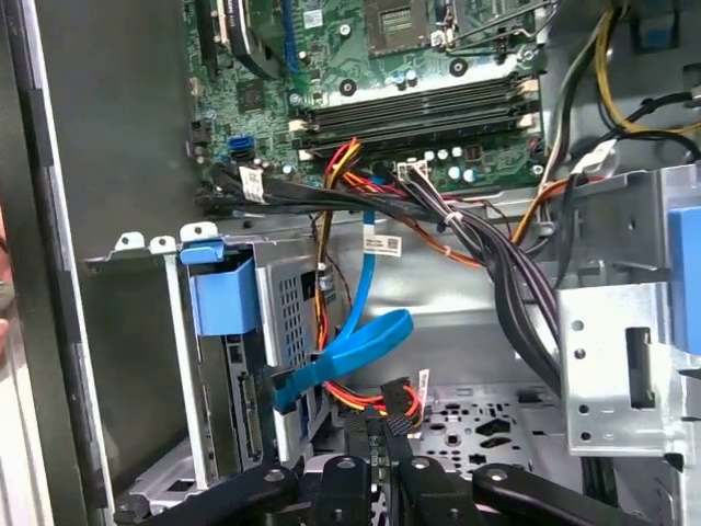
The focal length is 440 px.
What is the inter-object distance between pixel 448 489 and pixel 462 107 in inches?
9.45

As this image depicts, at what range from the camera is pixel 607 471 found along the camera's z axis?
168mm

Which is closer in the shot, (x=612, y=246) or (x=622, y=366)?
(x=622, y=366)

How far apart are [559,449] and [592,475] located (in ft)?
0.194

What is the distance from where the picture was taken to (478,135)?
0.926 feet

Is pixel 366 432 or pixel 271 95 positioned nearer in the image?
pixel 366 432

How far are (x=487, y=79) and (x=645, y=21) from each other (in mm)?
101

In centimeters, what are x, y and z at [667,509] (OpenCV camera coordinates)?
(11.5, 8.7, 15.5)

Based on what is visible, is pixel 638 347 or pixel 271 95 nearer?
pixel 638 347

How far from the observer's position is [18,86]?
0.176 m

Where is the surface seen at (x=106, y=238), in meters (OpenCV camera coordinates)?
(-0.119, -0.014, 0.212)

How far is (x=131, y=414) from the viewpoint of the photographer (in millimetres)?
229

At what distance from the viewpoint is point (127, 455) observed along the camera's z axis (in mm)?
218

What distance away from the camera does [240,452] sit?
191mm

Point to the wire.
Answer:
[401, 396]

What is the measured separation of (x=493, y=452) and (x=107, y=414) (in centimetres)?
20.3

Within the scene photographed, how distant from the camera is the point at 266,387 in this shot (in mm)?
191

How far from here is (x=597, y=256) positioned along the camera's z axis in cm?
20.2
